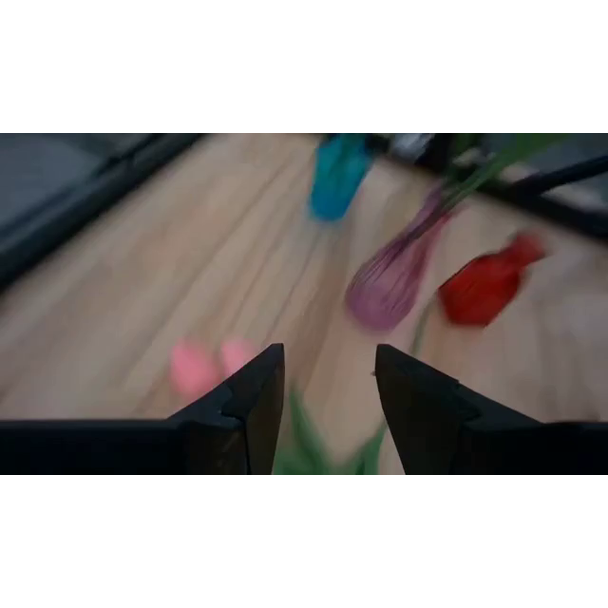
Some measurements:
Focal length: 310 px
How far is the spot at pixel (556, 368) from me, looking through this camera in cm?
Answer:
34.9 centimetres
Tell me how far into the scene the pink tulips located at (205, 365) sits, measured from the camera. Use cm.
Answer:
24.4 centimetres
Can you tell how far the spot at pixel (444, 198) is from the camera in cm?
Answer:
22.8 centimetres
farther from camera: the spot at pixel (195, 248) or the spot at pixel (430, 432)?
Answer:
the spot at pixel (195, 248)
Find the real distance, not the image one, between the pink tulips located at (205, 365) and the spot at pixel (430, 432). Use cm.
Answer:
20.5 centimetres
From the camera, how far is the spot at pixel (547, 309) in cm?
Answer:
40.7 centimetres
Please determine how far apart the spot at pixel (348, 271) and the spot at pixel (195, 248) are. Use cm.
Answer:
17.7 centimetres
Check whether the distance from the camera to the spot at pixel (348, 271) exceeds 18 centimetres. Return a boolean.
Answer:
true
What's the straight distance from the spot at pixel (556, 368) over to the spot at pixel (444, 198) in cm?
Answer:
26.8 centimetres
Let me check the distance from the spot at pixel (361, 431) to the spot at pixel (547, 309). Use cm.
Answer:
32.7 centimetres
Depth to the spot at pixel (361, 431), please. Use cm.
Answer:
26.2 centimetres
